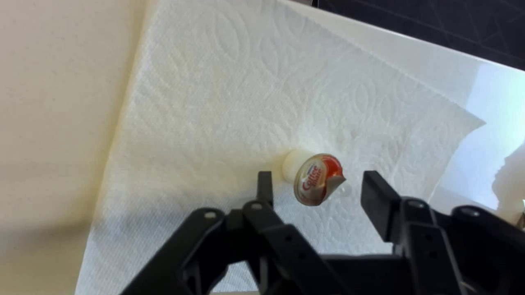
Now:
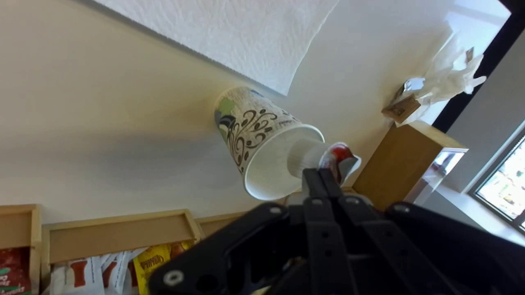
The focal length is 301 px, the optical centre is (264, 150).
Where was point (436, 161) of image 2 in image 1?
out of view
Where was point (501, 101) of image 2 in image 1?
out of view
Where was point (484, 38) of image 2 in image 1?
out of view
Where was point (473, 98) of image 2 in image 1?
out of view
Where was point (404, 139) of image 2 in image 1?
out of view
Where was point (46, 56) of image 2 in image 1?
out of view
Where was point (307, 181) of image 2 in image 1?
on the gripper
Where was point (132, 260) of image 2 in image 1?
out of view
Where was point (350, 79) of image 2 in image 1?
hidden
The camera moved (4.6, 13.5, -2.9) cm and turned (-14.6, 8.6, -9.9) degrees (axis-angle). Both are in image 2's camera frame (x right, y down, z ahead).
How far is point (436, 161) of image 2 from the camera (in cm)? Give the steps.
Same point in image 1: out of view, so can't triangulate
Depth ≈ 51.0 cm
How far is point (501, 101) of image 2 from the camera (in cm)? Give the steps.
Same point in image 1: out of view, so can't triangulate
Depth ≈ 244.7 cm
